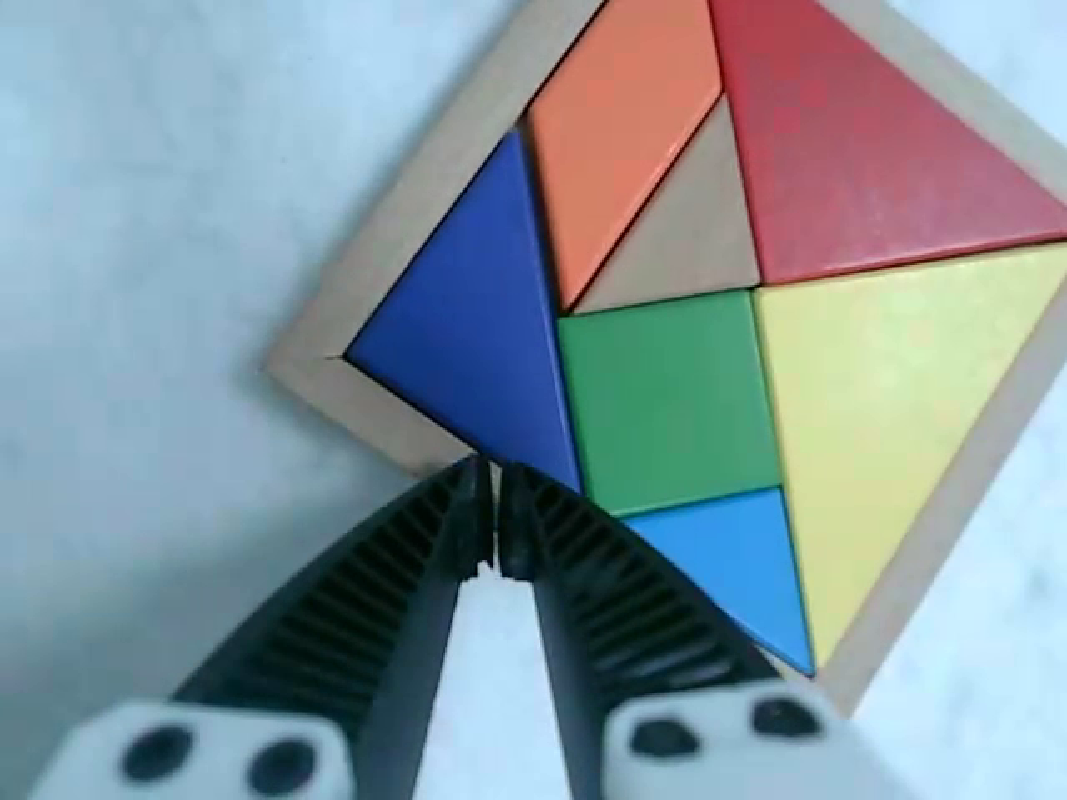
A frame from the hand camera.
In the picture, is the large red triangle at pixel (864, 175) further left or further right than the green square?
Right
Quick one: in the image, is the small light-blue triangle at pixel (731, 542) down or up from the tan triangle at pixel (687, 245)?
Down
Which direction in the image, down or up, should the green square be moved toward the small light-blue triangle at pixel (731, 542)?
Down
